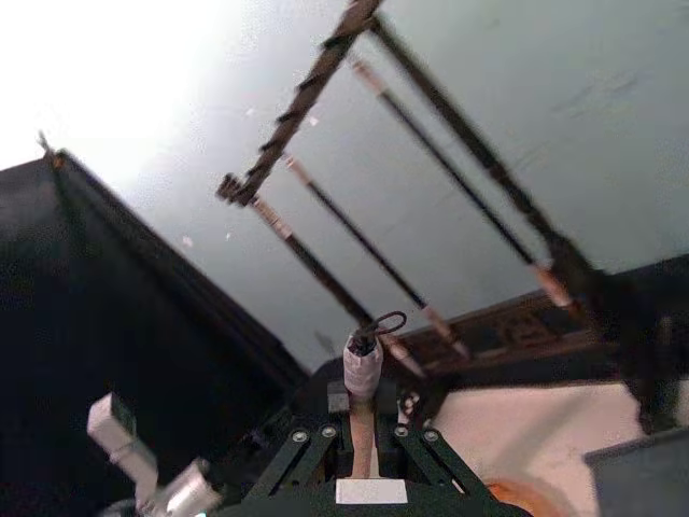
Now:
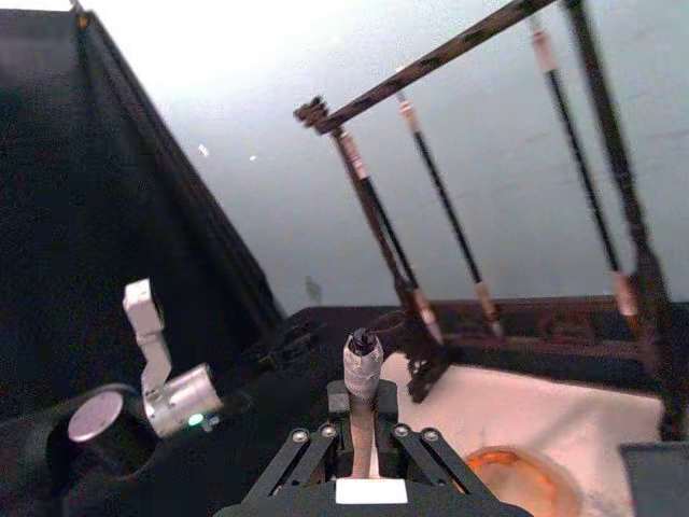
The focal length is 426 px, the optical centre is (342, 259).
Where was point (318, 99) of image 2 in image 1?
[228, 176]
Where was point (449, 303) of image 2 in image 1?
[411, 334]
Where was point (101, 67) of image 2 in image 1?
[80, 195]
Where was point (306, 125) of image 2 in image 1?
[229, 202]
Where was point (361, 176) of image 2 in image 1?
[285, 235]
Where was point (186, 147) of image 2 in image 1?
[174, 243]
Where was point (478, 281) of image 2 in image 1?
[423, 306]
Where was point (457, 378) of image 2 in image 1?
[454, 406]
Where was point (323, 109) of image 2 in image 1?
[236, 183]
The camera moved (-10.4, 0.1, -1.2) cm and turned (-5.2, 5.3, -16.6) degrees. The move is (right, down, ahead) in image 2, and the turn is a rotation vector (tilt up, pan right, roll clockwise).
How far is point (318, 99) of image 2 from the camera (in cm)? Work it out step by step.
Match in image 1: (228, 176)
Lens distortion: small
Without the rotation = (228, 176) rotated by (5.2, -5.3, 16.6) degrees = (218, 96)
Parallax in x = 218 − 318 = -100 px
Pixels from centre = 218 − 342 = -124 px
Depth = (focal length × move right − pixels from centre × move ahead) ÷ parallax = (426 × (-10.4) − (-124) × (-1.2)) ÷ (-100) = (-4430.4 − 148.8) ÷ (-100) = -4579.2 ÷ (-100) = 45.8 cm
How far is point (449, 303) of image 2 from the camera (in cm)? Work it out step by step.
Match in image 1: (411, 334)
Lens distortion: small
Without the rotation = (411, 334) rotated by (5.2, -5.3, 16.6) degrees = (353, 305)
Parallax in x = 353 − 449 = -96 px
Pixels from centre = 353 − 342 = 11 px
Depth = (focal length × move right − pixels from centre × move ahead) ÷ parallax = (426 × (-10.4) − 11 × (-1.2)) ÷ (-96) = (-4430.4 − (-13.2)) ÷ (-96) = -4417.2 ÷ (-96) = 46.0 cm
